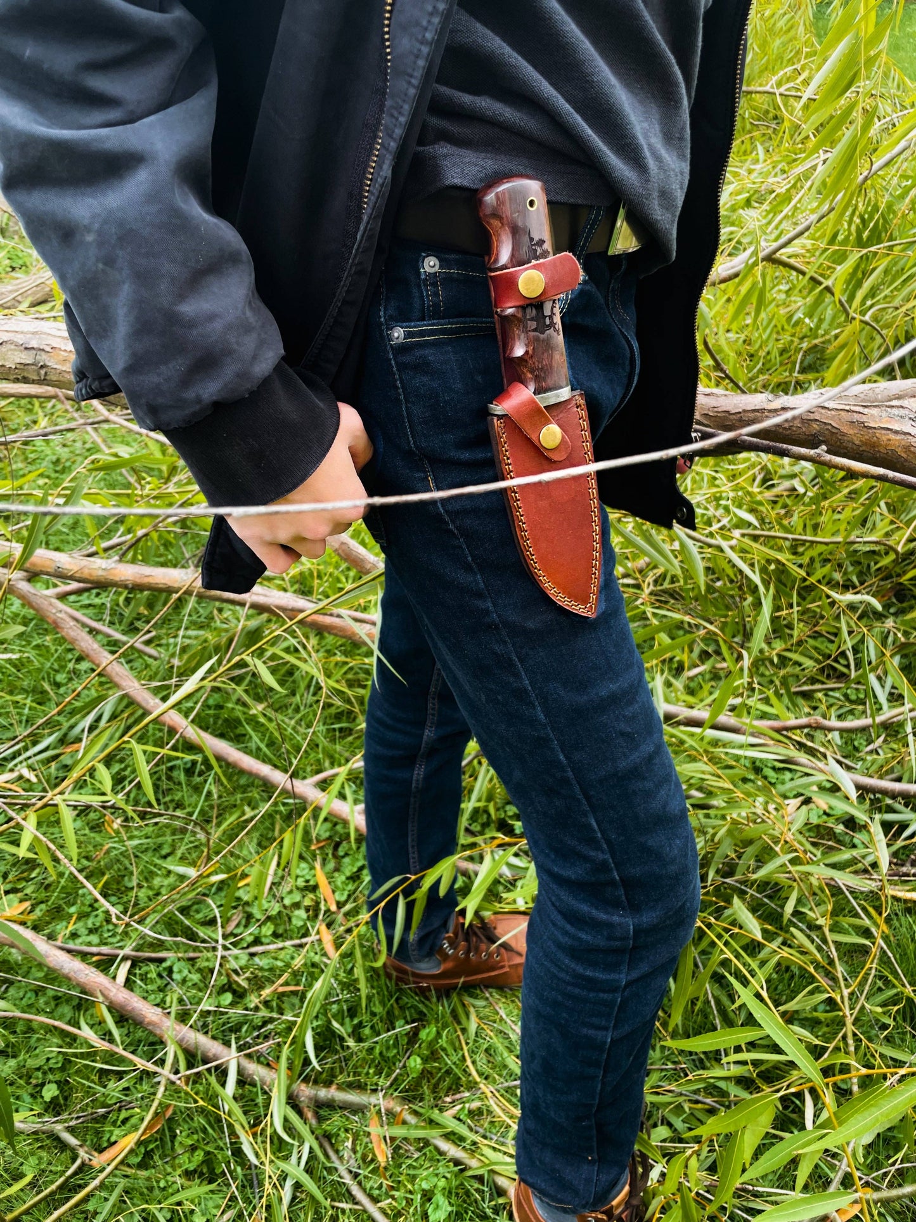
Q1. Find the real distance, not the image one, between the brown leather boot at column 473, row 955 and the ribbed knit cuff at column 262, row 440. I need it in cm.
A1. ~78.4 cm

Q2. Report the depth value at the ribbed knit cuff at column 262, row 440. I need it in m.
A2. Roughly 0.839 m from the viewpoint.

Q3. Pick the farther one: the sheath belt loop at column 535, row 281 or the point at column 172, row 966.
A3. The point at column 172, row 966 is further away.

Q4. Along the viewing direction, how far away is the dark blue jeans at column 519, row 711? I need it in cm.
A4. Close to 91.4 cm.

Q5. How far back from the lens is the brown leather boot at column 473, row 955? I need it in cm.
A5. About 144.1 cm.

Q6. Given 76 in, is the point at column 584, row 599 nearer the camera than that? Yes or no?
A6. Yes

